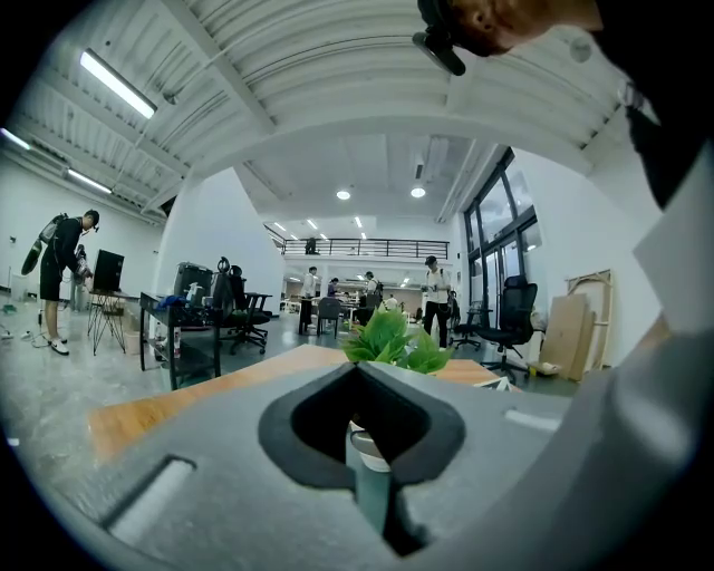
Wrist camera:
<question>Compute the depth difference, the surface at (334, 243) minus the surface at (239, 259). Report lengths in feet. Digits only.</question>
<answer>11.4</answer>
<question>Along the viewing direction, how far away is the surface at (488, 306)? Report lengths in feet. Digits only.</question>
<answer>13.8</answer>
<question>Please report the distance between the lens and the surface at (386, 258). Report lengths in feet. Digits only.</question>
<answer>21.1</answer>
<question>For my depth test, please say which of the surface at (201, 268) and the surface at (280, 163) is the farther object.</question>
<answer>surface at (280, 163)</answer>
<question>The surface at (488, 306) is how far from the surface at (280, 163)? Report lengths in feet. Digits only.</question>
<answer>26.1</answer>
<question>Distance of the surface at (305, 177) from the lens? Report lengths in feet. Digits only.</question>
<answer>17.3</answer>
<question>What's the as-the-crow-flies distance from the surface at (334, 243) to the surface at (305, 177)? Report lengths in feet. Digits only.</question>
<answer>9.1</answer>
